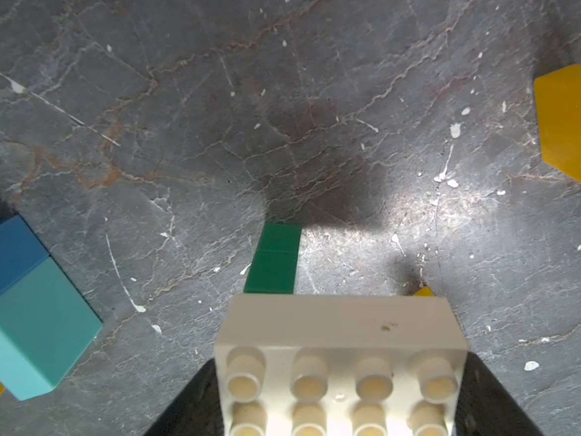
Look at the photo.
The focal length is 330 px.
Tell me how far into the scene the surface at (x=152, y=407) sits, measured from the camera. 196 mm.
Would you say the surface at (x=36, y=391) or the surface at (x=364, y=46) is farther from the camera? The surface at (x=36, y=391).
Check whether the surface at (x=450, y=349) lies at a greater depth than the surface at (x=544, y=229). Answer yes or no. No.
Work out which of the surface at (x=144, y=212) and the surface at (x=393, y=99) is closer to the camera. The surface at (x=393, y=99).
